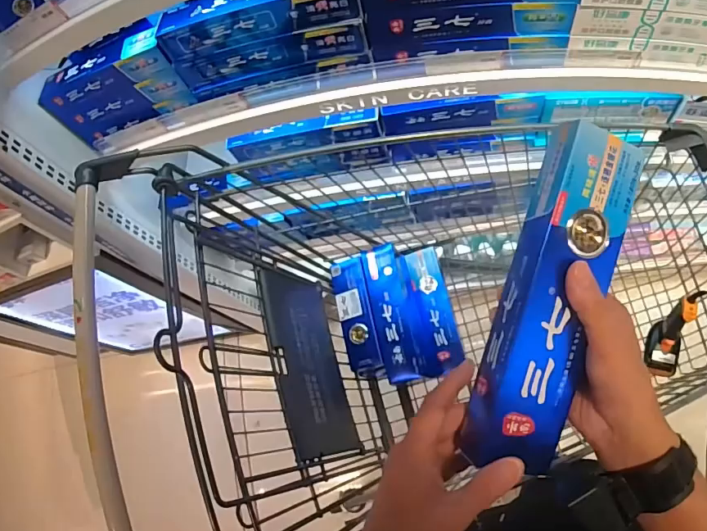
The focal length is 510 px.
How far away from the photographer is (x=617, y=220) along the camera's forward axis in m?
0.287

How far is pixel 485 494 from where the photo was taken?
0.273 m

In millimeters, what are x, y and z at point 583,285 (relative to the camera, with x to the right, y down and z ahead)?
(134, 10, 274)

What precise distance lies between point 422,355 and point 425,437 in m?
0.508

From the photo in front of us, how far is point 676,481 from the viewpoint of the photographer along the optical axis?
0.803ft

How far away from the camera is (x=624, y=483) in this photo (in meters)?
0.265

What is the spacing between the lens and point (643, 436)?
26.1 centimetres

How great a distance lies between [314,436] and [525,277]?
0.435m

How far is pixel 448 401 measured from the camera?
312mm

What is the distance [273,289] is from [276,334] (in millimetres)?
77

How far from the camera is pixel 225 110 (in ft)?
2.071

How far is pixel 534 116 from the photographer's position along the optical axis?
701 millimetres

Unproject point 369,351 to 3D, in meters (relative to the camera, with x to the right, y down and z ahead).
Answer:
(0.025, 0.137, 0.801)

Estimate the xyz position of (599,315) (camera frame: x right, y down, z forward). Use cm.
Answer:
(14.5, 2.7, 27.2)

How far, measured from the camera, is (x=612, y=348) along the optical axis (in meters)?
0.269

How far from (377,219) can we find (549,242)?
0.683 meters

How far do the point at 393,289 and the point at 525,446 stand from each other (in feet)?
1.784
